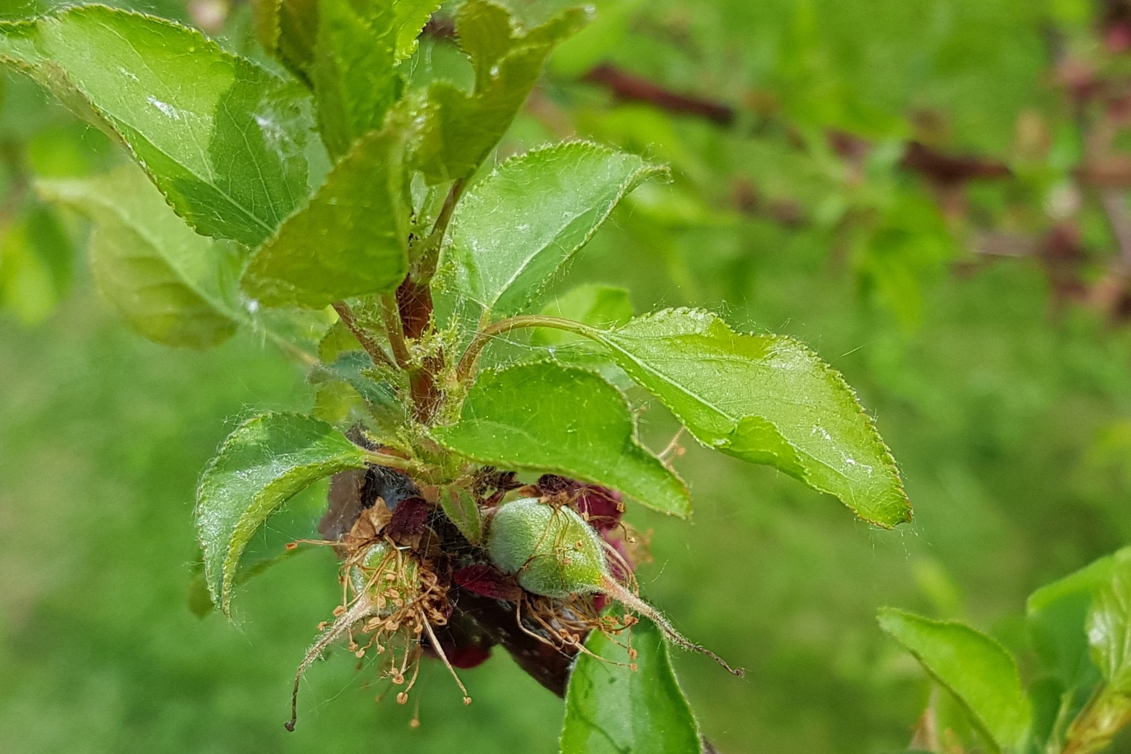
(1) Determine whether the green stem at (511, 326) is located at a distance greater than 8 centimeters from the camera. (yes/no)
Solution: yes
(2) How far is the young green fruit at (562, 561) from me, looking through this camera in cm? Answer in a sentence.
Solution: The depth is 11.6 centimeters.
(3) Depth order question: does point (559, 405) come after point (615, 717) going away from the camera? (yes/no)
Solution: no
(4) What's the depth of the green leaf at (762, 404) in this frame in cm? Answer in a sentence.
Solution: The depth is 10.2 centimeters.
